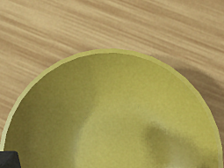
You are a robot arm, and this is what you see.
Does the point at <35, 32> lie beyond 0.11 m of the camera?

Yes

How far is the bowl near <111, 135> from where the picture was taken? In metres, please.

The estimated depth of the bowl near <111, 135> from the camera is 0.178 m.

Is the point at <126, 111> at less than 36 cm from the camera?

Yes

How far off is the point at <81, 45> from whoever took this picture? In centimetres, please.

Seen from the camera, the point at <81, 45> lies at a depth of 19.7 cm.

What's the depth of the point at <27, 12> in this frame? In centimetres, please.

The estimated depth of the point at <27, 12> from the camera is 20.8 cm.

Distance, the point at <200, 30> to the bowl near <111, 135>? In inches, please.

The distance from the point at <200, 30> to the bowl near <111, 135> is 4.4 in.

